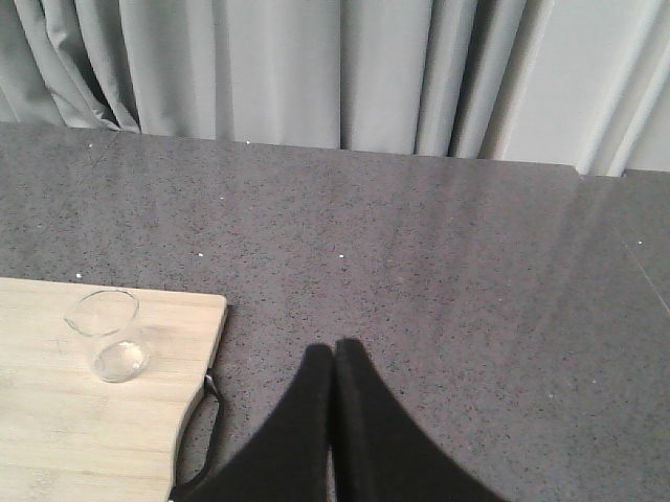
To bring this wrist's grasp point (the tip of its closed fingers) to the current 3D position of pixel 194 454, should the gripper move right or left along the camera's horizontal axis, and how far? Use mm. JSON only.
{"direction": "left", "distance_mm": 108}

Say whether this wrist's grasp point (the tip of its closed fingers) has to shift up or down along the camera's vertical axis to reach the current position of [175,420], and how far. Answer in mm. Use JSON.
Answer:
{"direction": "down", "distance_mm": 103}

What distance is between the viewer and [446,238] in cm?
61.1

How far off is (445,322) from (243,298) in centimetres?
20.2

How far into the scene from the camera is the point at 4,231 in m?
0.563

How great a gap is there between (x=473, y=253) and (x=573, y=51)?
0.306 m

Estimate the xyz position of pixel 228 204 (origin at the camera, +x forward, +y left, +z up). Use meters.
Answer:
(0.634, 0.136, 0.044)

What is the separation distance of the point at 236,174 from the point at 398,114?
244 millimetres

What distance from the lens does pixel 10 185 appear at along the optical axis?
2.064ft

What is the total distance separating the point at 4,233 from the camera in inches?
22.06

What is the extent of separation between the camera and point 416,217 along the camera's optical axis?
2.108ft

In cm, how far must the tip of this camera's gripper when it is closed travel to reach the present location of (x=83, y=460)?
32.1

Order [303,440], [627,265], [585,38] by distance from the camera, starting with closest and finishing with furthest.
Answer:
[303,440] → [627,265] → [585,38]

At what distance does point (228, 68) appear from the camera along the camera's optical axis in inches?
28.47

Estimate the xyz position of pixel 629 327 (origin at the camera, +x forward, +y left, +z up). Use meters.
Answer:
(0.520, -0.292, -0.089)

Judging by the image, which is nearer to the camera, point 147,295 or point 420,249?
point 147,295

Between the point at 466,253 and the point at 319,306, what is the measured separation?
0.192 metres

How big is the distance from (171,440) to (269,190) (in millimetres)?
359

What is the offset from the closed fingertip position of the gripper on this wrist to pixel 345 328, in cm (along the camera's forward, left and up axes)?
(37.3, -0.6, -5.4)

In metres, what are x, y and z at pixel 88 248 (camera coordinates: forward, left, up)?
(0.552, 0.268, -0.009)

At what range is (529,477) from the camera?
390 mm

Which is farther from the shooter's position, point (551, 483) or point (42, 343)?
point (42, 343)

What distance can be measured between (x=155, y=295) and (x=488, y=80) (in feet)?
1.677

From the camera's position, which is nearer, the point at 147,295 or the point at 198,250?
the point at 147,295

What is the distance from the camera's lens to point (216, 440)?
387mm

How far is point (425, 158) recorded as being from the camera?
2.483ft

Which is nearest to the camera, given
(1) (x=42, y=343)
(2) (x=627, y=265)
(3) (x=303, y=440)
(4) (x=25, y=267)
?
(3) (x=303, y=440)
